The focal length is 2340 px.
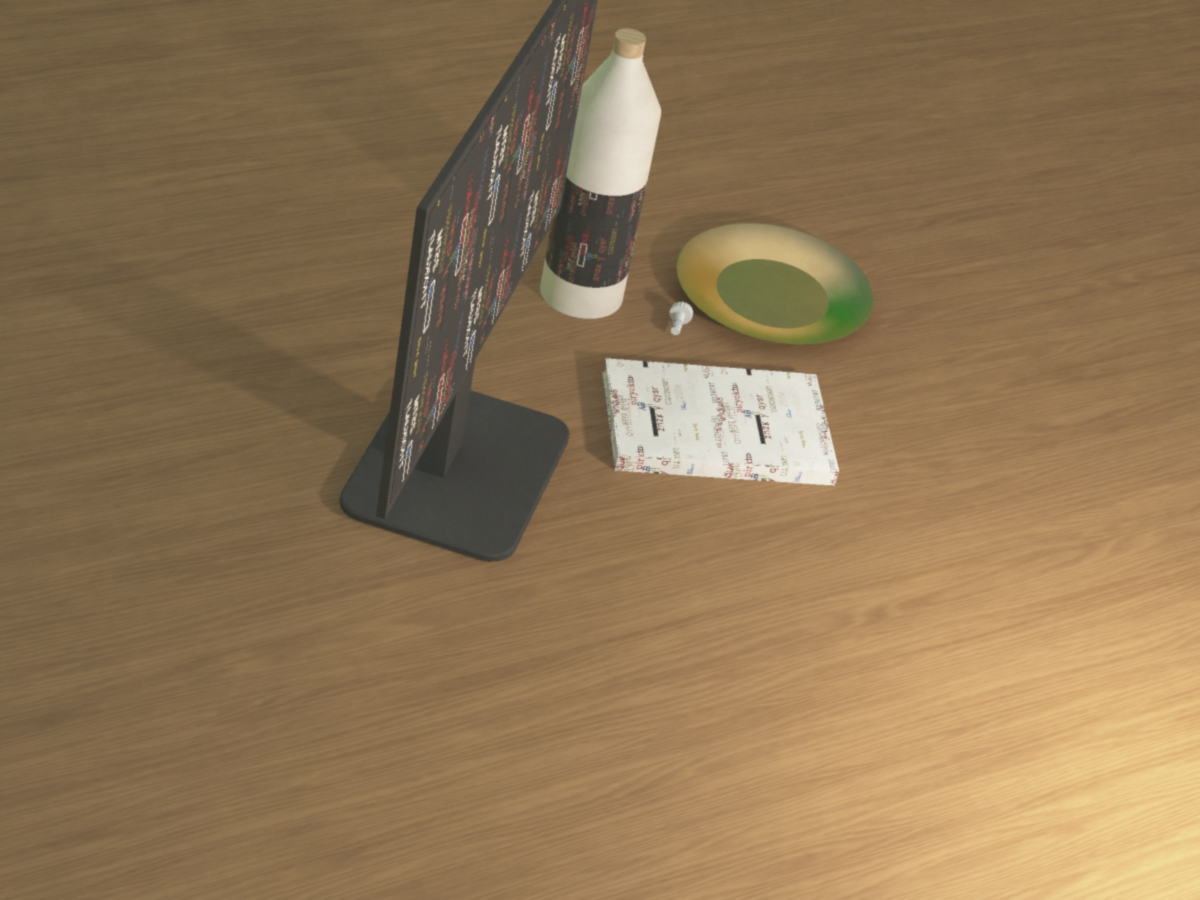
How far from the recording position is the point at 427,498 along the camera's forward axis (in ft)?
7.090

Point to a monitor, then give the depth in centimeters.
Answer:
(461, 303), 196.3 centimeters

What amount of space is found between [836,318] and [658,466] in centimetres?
34.0

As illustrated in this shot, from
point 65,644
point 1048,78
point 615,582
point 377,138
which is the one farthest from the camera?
point 1048,78

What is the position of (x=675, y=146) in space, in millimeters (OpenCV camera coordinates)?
(87, -351, 2707)

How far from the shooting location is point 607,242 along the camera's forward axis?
236.7cm

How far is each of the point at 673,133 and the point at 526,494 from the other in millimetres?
697

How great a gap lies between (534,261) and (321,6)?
540 millimetres

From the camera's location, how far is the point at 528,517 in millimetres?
2164

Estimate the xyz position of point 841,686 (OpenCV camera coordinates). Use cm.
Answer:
(21.4, 21.0, 207.4)

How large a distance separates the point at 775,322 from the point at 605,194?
0.258 metres

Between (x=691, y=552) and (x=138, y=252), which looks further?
(x=138, y=252)

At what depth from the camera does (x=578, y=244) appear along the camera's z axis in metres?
2.371

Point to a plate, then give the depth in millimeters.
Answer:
[775, 283], 2523 millimeters

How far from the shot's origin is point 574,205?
2.347 meters

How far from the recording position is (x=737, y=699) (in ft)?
6.697

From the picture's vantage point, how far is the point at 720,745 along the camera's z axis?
6.549 ft

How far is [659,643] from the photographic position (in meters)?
2.079

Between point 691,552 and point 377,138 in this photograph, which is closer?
point 691,552
